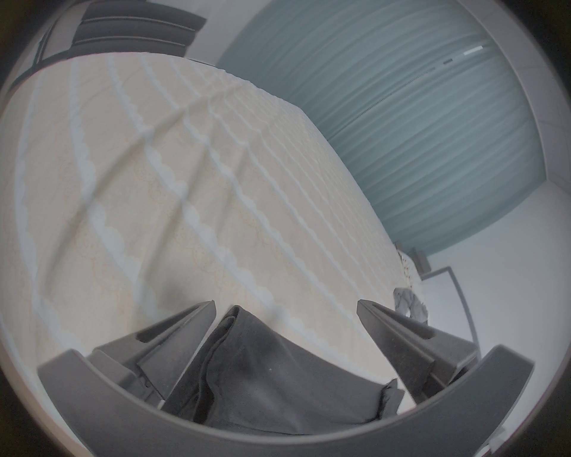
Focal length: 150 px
point [329, 192] depth value	45.2 cm
point-to-point distance point [202, 150]–point [400, 189]	168.4 cm
point [145, 238]-to-point [380, 238] depth gap	69.9 cm
range point [145, 238] to point [197, 169]	9.7 cm
distant one of point [197, 169], point [217, 103]	point [217, 103]
Euclidean distance point [217, 103] to point [380, 238]	93.4 cm
depth of point [202, 150]	17.3 cm
